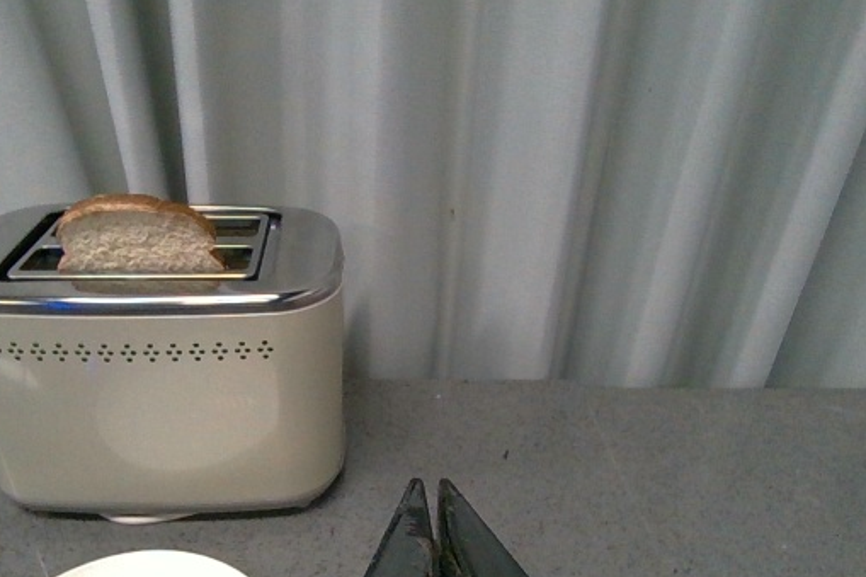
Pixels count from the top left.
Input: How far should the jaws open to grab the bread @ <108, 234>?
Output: 49 millimeters
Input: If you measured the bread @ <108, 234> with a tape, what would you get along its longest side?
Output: 93 millimeters
